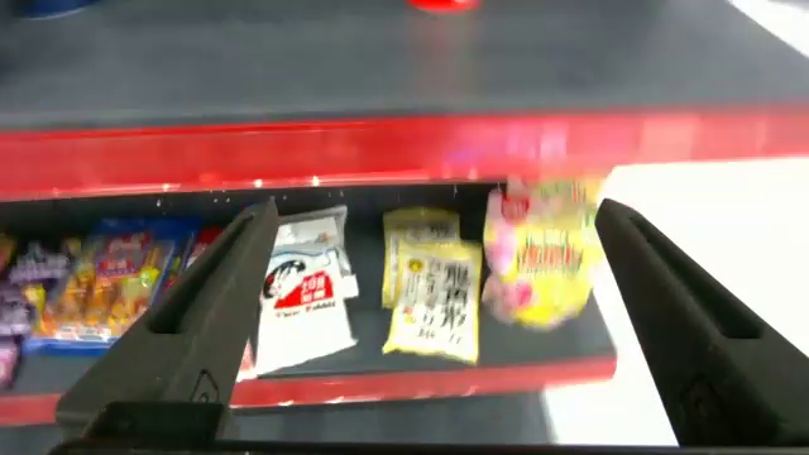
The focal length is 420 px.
(1) Is the yellow packet at <434, 320>'s width under 63 millimetres?
Options: No | Yes
Solution: No
(2) How far back from the lens is the yellow packet at <434, 320>?
Options: 1190 millimetres | 598 millimetres
Solution: 598 millimetres
(3) distance the white packet at <305, 327> and the yellow packet at <434, 320>
Options: 117 millimetres | 184 millimetres
Solution: 184 millimetres
